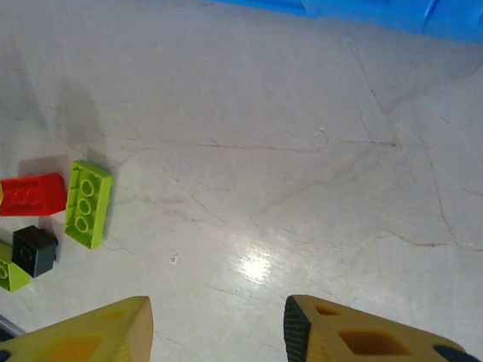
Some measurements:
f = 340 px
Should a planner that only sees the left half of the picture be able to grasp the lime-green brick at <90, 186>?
Yes.
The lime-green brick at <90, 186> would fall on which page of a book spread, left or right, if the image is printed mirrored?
Right.
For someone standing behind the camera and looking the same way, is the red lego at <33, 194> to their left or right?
Left.
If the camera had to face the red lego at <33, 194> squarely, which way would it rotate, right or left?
Left.
